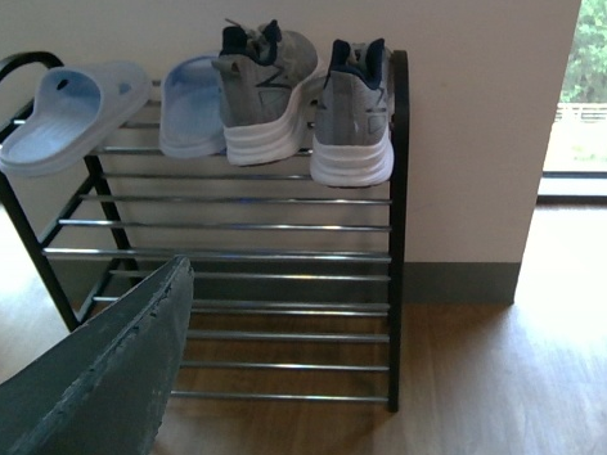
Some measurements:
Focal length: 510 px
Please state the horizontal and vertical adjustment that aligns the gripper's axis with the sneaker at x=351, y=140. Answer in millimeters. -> 21 millimeters to the left, 157 millimeters down
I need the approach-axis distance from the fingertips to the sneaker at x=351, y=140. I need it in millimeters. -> 354 millimeters
